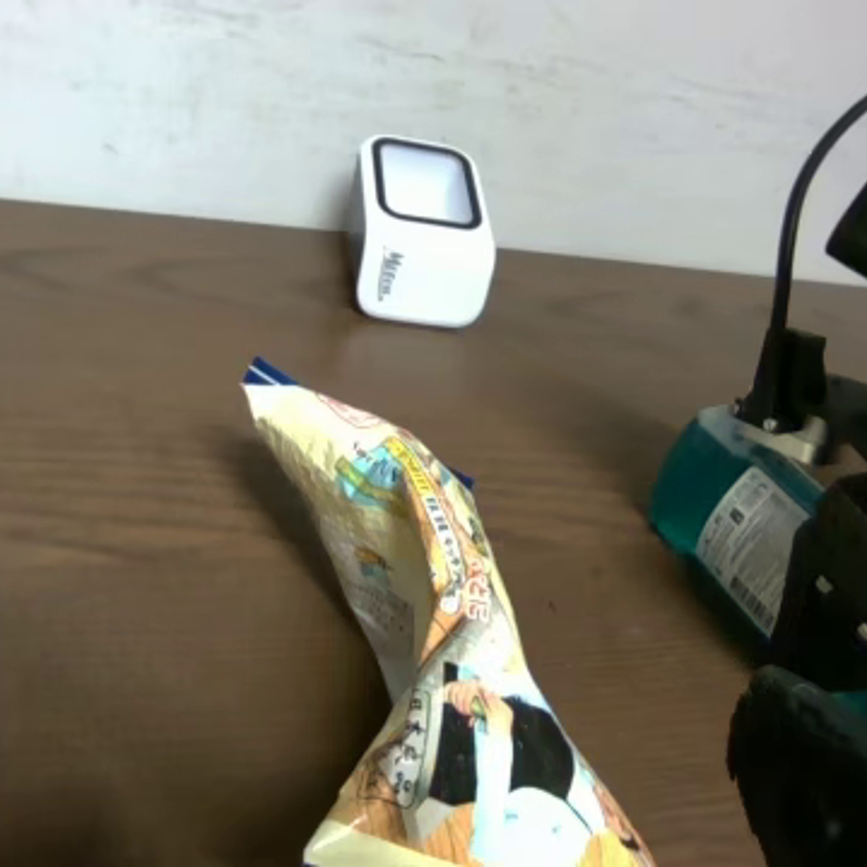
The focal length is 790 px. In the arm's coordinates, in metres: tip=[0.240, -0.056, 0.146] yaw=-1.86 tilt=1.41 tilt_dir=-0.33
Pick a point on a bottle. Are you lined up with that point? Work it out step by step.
Bottle: at (747, 535)
Spot straight below the gripper: below the image
Gap right in the image ≈ 0.193 m
Gap up in the image ≈ 0.185 m
Image right, in the arm's axes = (cos(yaw), sin(yaw)) = (cos(-1.86), sin(-1.86)) = (-0.285, -0.958)
Image up, in the arm's axes = (-sin(yaw), cos(yaw)) = (0.958, -0.285)
Move = gap right × image right + gap up × image up = 0.193 × (-0.285, -0.958) + 0.185 × (0.958, -0.285) = (0.122, -0.238) m
Goal = tip + move = (0.240, -0.056) + (0.122, -0.238) = (0.362, -0.294) m
Length of the move = √(0.122² + (-0.238)²) = 0.267 m
Lined up (within 0.02 m)? 0.267 ≥ 0.02, so no
